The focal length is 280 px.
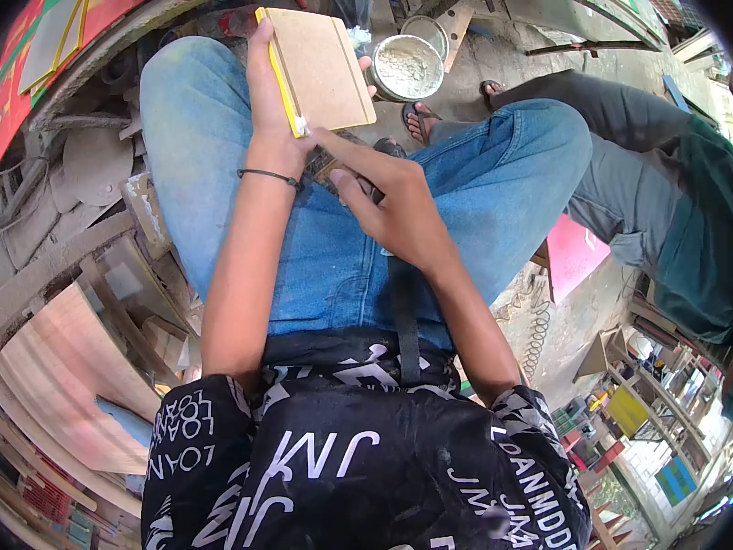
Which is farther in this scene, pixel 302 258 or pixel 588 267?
pixel 588 267

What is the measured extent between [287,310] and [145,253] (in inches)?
18.76

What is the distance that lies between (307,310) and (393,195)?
0.169 m

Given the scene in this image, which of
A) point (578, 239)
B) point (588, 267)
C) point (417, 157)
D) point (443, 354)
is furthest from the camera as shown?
point (588, 267)

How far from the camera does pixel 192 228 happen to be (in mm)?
223

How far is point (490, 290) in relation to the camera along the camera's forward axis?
0.320 m

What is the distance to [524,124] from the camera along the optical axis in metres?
0.251

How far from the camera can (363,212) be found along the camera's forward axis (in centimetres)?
21.7

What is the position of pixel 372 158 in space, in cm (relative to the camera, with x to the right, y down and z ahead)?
(0.5, -8.5, 19.4)

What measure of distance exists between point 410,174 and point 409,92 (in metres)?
0.372

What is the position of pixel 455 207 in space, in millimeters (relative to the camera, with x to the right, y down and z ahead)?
(98, -75, 295)

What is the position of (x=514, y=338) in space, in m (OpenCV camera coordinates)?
(0.825, 0.346, 1.387)

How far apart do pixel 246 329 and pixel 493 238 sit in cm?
27.0

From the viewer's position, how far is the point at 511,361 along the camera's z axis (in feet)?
1.000

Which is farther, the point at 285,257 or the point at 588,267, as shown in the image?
the point at 588,267

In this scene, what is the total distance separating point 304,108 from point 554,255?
22.84 inches

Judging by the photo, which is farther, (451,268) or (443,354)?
(443,354)

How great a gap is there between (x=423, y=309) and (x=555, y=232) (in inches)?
16.30

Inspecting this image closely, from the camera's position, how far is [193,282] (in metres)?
0.266

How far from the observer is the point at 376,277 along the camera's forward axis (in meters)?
0.301

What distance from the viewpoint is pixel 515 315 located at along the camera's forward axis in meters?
1.292

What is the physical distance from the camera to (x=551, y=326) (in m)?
1.446

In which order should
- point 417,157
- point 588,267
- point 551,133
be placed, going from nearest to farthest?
point 551,133 → point 417,157 → point 588,267
